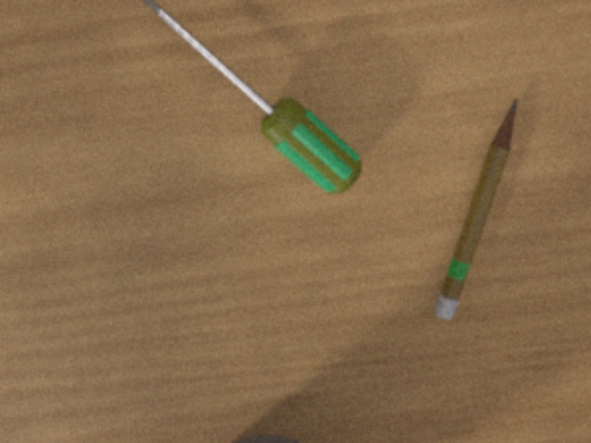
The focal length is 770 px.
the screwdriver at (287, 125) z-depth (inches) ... 11.9
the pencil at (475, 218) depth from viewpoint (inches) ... 12.9
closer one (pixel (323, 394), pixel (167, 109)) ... pixel (167, 109)
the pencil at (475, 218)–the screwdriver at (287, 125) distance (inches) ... 3.6
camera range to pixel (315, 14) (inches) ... 11.9
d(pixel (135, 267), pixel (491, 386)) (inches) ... 7.1
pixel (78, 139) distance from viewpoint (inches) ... 12.9
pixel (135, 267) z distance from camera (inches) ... 13.8
